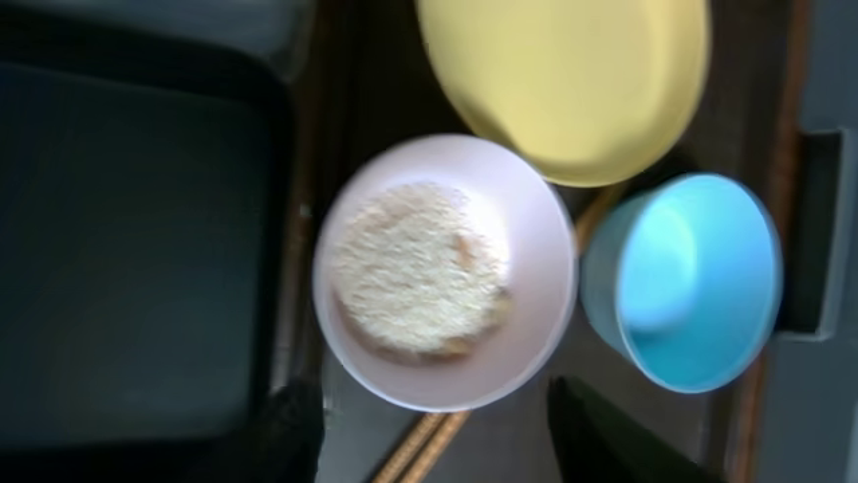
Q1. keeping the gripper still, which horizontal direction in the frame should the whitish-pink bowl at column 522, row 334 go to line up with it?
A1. left

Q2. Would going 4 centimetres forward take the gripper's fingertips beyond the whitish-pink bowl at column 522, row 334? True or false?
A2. false

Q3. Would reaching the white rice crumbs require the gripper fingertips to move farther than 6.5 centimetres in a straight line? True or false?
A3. true

